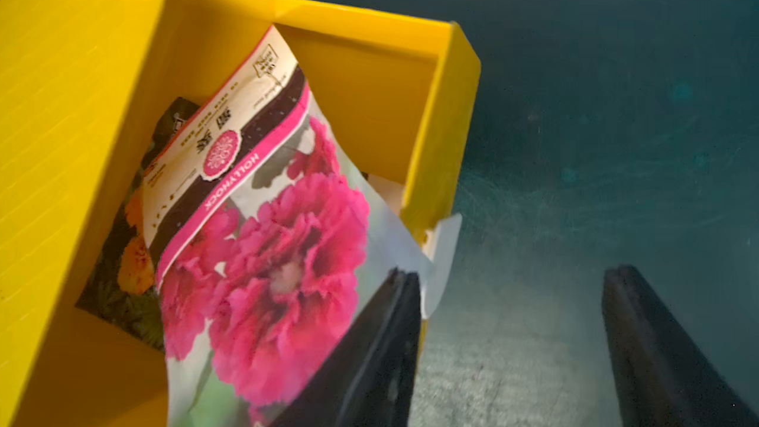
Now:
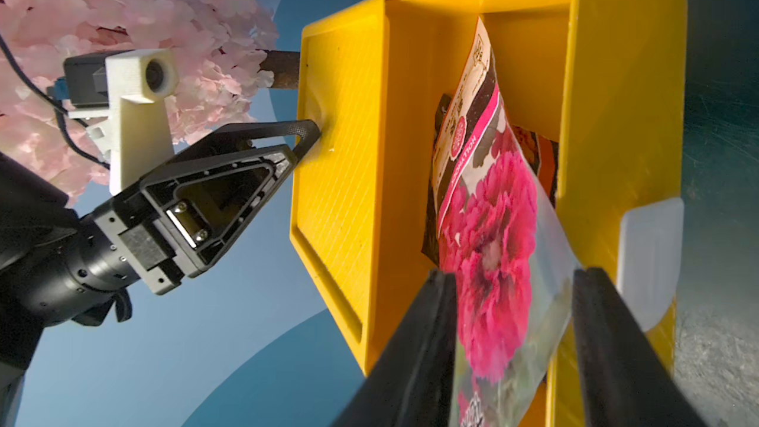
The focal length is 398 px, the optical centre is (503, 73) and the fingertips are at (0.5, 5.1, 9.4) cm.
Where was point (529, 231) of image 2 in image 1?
[356, 246]
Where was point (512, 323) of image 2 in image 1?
[324, 336]
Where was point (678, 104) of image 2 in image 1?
[462, 146]
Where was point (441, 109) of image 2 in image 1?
[173, 115]
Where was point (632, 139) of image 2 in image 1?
[440, 171]
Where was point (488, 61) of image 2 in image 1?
[288, 77]
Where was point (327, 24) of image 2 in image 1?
out of view
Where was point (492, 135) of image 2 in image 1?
[289, 155]
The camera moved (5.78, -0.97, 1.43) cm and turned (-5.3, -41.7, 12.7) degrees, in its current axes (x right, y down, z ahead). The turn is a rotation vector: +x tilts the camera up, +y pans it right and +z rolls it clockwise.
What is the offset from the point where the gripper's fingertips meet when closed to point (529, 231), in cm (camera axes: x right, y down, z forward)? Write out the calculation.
Match in image 1: (356, 246)
Lens distortion: small
Corrected for the turn = (356, 246) rotated by (5.3, 41.7, -12.7) degrees = (696, 203)
Parallax in x = 696 - 529 = 167 px
Pixels from centre = 696 - 503 = 193 px
Depth = (focal length · move right - pixels from centre · move ahead) / parallax = (398 · 5.78 - 193 · 1.43) / 167 = (2300.44 - 275.99) / 167 = 2024.45 / 167 = 12.1 cm
Right of the camera ≈ 0.8 cm
Down from the camera ≈ 4.5 cm
From the fingertips = (right, down, depth) - fingertips = (0.8, 4.5, 12.1) - (0.5, 5.1, 9.4) = (0.3, -0.6, 2.7) cm
Would closing now pinch that exact spot? no
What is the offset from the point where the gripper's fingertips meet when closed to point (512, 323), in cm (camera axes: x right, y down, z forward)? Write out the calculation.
Match in image 1: (324, 336)
Lens distortion: small
Corrected for the turn = (324, 336) rotated by (5.3, 41.7, -12.7) degrees = (684, 285)
Parallax in x = 684 - 512 = 172 px
Pixels from centre = 684 - 503 = 181 px
Depth = (focal length · move right - pixels from centre · move ahead) / parallax = (398 · 5.78 - 181 · 1.43) / 172 = (2300.44 - 258.83) / 172 = 2041.61 / 172 = 11.9 cm
Right of the camera ≈ 0.3 cm
Down from the camera ≈ 7.0 cm
From the fingertips = (right, down, depth) - fingertips = (0.3, 7.0, 11.9) - (0.5, 5.1, 9.4) = (-0.2, 1.9, 2.5) cm
Would closing now pinch that exact spot? no
